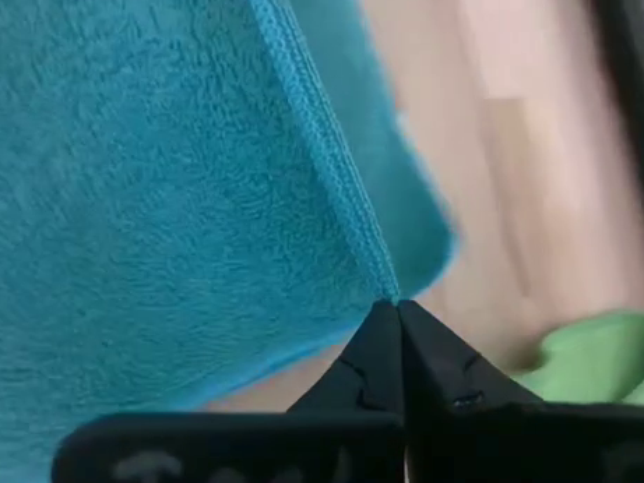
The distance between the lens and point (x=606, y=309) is 0.206 m.
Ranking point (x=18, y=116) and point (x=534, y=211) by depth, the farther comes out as point (x=534, y=211).
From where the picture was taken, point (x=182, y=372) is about 0.133 m away.
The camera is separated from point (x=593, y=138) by 0.222 m.
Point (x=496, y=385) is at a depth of 0.063 m.
